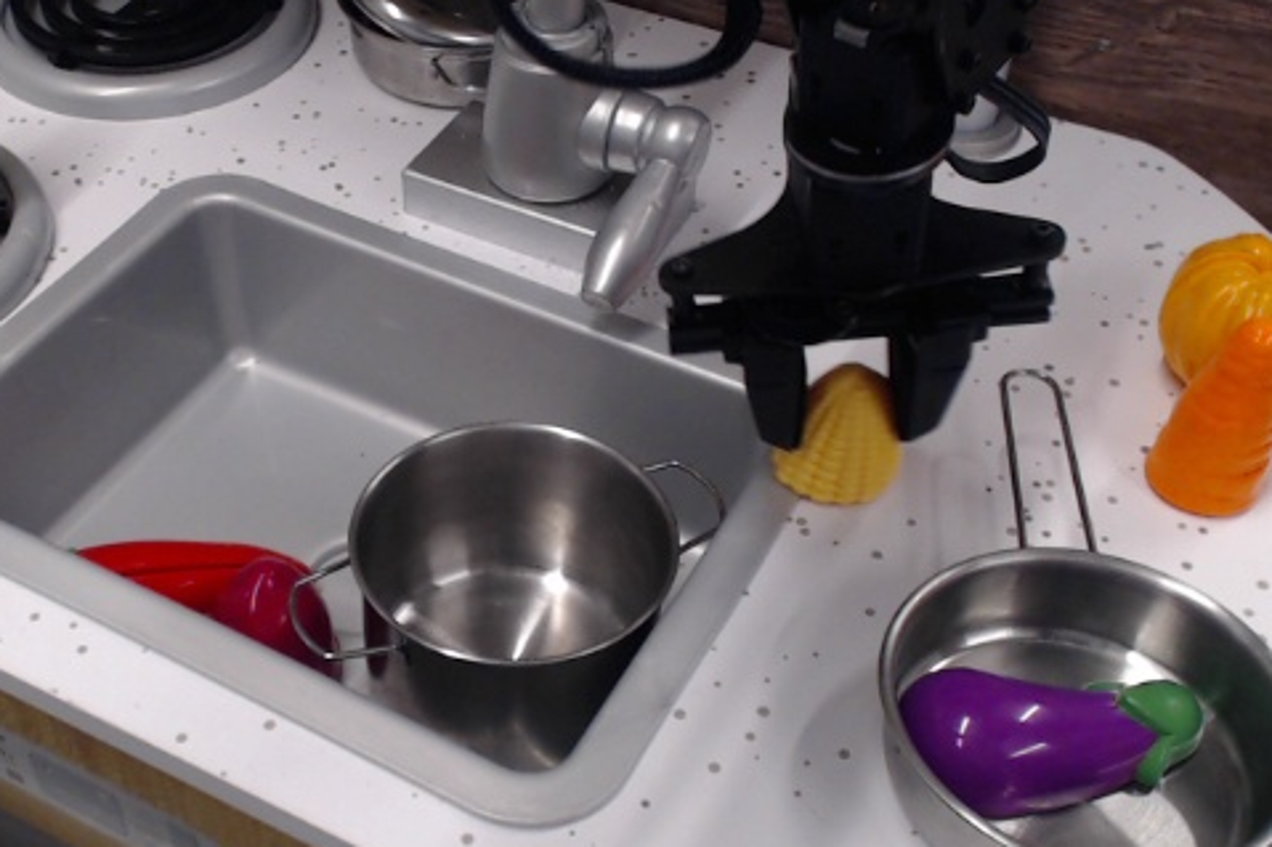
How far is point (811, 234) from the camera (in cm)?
40.6
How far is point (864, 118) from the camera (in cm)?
37.5
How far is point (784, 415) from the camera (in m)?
0.454
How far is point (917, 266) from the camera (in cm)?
41.6
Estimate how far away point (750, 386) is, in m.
0.444
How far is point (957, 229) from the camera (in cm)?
42.5
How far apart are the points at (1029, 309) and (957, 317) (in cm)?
2.4
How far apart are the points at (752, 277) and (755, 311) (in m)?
0.014
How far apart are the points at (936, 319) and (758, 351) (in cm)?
4.8
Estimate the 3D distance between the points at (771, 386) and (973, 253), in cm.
6.4
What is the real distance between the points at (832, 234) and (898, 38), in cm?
6.2
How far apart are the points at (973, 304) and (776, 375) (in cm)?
5.5
